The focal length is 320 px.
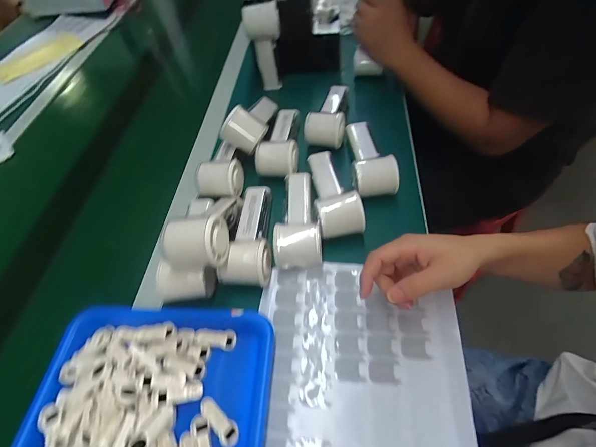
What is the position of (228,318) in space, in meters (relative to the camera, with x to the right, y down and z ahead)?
(-0.083, 0.113, 0.377)

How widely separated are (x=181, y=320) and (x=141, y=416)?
3.95 inches

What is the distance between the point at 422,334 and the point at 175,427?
284mm

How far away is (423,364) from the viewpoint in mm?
342

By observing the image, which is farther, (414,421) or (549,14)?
(549,14)

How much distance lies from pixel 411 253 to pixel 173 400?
0.956 feet

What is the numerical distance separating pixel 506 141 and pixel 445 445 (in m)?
0.447

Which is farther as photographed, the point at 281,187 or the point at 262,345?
the point at 281,187

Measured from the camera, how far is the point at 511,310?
815 millimetres

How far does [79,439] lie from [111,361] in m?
0.075

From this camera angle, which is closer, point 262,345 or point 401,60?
point 262,345

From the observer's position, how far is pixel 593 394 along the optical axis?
40.9 centimetres

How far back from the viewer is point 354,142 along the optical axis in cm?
50.6

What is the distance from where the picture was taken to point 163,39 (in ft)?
4.044

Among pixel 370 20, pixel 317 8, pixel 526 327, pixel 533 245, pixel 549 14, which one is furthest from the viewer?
pixel 526 327

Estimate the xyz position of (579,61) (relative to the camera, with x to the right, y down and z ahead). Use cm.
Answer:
(38.1, -21.8, 42.6)

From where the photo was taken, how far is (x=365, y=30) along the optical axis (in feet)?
1.914

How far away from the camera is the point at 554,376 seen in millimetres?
451

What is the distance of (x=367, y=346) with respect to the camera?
14.10 inches

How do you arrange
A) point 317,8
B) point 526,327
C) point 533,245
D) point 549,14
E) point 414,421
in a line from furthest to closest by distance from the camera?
point 526,327
point 317,8
point 549,14
point 533,245
point 414,421

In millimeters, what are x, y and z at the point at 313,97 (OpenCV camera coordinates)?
(34, -270, 680)

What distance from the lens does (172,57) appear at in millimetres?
1316

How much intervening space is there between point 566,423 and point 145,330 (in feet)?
1.769
